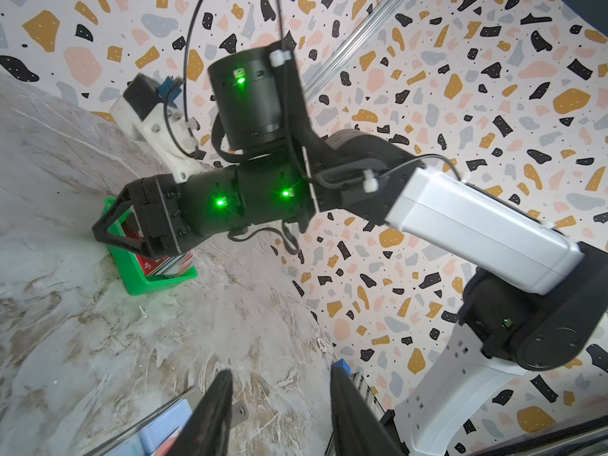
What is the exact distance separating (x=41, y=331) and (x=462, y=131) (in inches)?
35.95

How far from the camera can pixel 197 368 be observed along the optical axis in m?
0.320

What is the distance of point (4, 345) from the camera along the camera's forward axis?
0.608 ft

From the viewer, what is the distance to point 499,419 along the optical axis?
64.6cm

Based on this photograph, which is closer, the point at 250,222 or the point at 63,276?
the point at 250,222

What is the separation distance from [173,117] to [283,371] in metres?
0.425

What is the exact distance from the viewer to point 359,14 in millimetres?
759

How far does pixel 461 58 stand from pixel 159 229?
34.64 inches

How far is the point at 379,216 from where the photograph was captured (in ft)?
0.739

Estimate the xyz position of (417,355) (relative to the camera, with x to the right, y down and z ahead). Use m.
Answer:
(0.306, 0.330, 0.722)

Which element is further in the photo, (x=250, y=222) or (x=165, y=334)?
(x=165, y=334)

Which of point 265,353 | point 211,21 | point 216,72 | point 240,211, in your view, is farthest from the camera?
point 211,21

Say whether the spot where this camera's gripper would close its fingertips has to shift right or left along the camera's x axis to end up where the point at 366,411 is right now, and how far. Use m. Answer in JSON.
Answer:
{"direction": "right", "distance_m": 0.027}

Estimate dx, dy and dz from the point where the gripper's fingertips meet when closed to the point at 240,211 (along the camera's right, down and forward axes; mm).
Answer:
(-48, -68, 134)

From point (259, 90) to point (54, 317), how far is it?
27.5 cm

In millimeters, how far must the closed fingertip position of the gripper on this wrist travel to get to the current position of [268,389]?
371

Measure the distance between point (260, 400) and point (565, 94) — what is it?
0.934 metres

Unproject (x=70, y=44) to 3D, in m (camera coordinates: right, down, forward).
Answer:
(-0.389, -0.284, 0.404)

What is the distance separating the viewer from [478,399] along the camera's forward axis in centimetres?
33.3

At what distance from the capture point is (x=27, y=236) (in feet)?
0.812

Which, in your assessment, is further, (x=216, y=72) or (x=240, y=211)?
(x=240, y=211)

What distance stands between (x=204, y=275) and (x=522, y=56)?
917 millimetres

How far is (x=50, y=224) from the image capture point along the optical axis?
27.5cm

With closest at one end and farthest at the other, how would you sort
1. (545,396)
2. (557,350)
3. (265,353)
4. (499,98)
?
1. (557,350)
2. (265,353)
3. (545,396)
4. (499,98)

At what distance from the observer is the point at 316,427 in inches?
17.49

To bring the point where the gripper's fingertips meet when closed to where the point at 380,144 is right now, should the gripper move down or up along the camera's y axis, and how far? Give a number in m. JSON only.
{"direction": "up", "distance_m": 0.118}

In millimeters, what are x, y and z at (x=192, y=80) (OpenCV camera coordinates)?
(-260, -317, 585)
